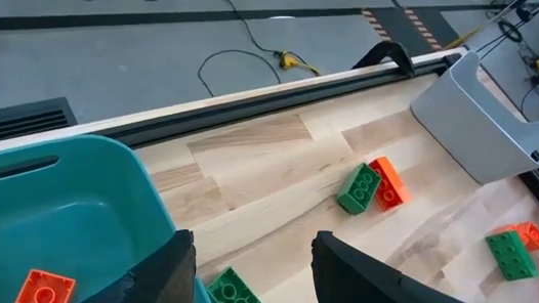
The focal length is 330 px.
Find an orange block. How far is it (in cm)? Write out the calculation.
Position in the image: (47, 290)
Edge pixels: (21, 290), (67, 302)
Size in pixels = √((67 - 21)² + (302 - 290)²) = 48 px
Physical size ≈ 3.2 cm
Depth = focal length × physical size / size in pixels = 330 × 3.2 / 48 = 22.0 cm
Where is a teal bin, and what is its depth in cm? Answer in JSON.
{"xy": [49, 206], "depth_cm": 27.5}
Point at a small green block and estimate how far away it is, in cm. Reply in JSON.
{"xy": [511, 255], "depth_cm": 45.0}
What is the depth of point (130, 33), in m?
1.54
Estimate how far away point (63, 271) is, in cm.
26.4
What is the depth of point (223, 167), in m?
0.37
